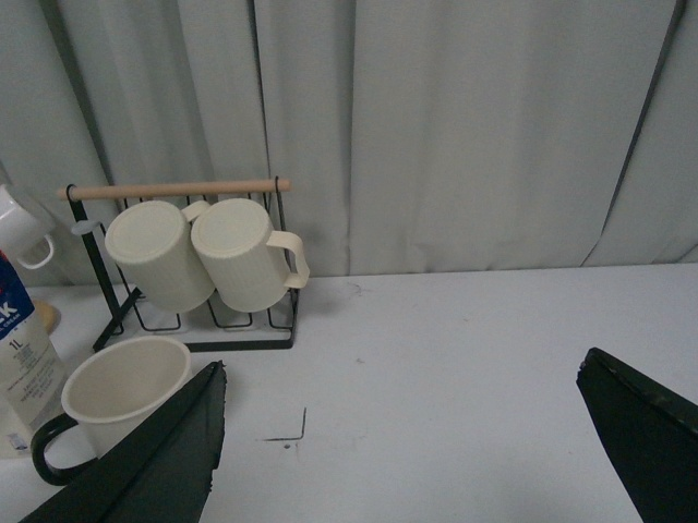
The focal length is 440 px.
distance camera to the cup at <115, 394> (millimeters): 375
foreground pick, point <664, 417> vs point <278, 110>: point <664, 417>
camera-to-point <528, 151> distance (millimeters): 509
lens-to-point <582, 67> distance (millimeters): 453
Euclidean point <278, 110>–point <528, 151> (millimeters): 292
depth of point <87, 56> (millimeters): 448
